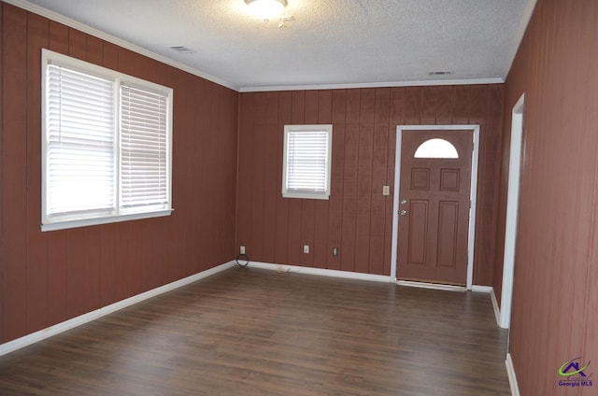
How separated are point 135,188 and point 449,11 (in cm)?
320

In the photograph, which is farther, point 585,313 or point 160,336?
point 160,336

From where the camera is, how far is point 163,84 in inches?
184

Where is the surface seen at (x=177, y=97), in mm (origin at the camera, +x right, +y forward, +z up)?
(-1352, 4918, 1122)

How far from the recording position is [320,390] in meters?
2.78

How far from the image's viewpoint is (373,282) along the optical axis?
18.6 feet

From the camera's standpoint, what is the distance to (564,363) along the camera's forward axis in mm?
1597

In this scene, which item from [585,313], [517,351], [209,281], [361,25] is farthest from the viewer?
[209,281]

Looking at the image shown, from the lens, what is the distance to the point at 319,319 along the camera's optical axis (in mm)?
4129

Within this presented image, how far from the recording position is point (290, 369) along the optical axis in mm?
3070

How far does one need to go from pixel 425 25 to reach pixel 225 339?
296cm

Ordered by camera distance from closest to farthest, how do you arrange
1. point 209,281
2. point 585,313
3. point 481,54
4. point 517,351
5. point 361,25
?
point 585,313
point 517,351
point 361,25
point 481,54
point 209,281

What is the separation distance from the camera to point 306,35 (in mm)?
3775

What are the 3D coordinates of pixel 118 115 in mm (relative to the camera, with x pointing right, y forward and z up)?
(-1666, 4055, 762)

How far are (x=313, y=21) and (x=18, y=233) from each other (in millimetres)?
2711

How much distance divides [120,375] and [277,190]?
11.9ft

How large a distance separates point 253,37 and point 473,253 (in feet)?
11.8

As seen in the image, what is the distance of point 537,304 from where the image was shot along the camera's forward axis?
221 centimetres

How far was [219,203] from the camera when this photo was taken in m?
5.93

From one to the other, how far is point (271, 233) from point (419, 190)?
2.12 m

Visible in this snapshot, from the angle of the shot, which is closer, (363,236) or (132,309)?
(132,309)

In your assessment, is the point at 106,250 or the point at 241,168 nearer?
the point at 106,250

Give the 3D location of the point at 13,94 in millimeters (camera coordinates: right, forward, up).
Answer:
(-2032, 3133, 735)
